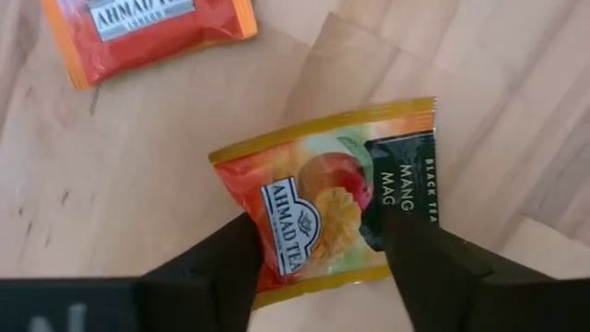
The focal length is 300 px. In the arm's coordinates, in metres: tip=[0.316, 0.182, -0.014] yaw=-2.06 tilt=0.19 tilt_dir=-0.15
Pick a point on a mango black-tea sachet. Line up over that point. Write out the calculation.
Mango black-tea sachet: pixel (332, 194)
Where the gripper would land: (324, 220)
Error right in the picture ≈ 0.002 m
Error up in the picture ≈ 0.013 m
Picture right, in the arm's axes = (cos(yaw), sin(yaw)) = (cos(-2.06), sin(-2.06)) = (-0.470, -0.883)
Picture up, in the arm's axes = (-sin(yaw), cos(yaw)) = (0.883, -0.470)
Move = error right * picture right + error up * picture up = 0.002 * (-0.470, -0.883) + 0.013 * (0.883, -0.470) = (0.011, -0.008) m
New position = tip + move = (0.316, 0.182) + (0.011, -0.008) = (0.327, 0.174) m
Length of the move = sqrt(0.011^2 + (-0.008)^2) = 0.014 m
Already lined up (within 0.02 m)? 0.014 < 0.02, so yes
